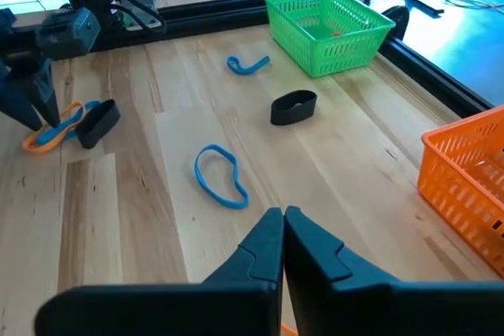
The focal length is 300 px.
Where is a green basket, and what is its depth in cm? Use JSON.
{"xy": [341, 36], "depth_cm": 33.9}
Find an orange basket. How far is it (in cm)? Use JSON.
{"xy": [486, 154], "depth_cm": 28.0}
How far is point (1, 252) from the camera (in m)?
0.227
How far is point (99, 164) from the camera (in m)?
0.287
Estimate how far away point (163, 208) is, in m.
0.253
